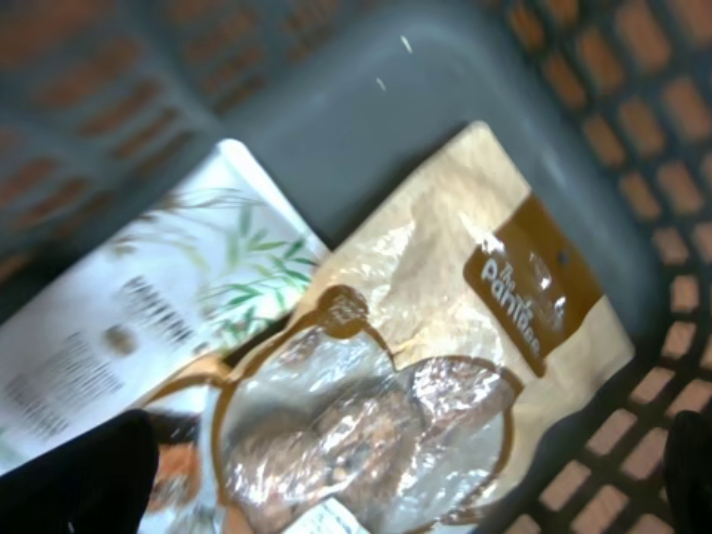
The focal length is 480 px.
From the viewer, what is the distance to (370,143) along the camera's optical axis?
0.227 m

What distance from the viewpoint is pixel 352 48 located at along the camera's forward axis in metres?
0.215

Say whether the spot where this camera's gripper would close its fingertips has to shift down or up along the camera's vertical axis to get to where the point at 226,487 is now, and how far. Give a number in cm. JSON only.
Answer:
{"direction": "down", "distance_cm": 5.2}

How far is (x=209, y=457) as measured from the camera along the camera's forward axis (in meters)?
0.189

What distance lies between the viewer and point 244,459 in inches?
7.65

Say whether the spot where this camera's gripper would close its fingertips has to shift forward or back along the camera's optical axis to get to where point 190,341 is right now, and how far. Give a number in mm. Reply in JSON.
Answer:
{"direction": "forward", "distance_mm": 94}

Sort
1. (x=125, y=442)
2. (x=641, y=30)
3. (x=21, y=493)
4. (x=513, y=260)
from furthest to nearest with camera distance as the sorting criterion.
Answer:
(x=513, y=260)
(x=641, y=30)
(x=125, y=442)
(x=21, y=493)

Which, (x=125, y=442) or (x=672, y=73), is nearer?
(x=125, y=442)

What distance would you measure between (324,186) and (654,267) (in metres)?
0.176

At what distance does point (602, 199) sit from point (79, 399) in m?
0.247

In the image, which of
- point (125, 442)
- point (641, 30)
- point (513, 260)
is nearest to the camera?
point (125, 442)

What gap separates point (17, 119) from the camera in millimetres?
124

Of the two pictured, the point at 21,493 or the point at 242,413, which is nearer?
the point at 21,493

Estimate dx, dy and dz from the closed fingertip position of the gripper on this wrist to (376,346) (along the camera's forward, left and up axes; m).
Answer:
(0.112, 0.000, 0.000)

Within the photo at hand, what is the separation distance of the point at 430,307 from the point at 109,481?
14.8 centimetres

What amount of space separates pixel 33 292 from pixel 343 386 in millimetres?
122

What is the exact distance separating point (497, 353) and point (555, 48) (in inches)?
5.57

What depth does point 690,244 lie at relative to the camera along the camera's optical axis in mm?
211

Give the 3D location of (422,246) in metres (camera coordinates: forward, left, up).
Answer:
(0.213, -0.030, 0.009)

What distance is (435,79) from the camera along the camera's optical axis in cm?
23.1

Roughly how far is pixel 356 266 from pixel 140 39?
113 mm

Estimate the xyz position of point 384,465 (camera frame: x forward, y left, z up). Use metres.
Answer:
(0.208, -0.013, -0.086)

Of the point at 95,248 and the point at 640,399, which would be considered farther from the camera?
the point at 640,399

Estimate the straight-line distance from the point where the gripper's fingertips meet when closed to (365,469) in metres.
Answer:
0.123

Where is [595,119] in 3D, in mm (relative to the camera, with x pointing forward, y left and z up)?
(215, -112, 69)

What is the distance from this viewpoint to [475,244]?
216 mm

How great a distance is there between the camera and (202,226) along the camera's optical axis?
197 millimetres
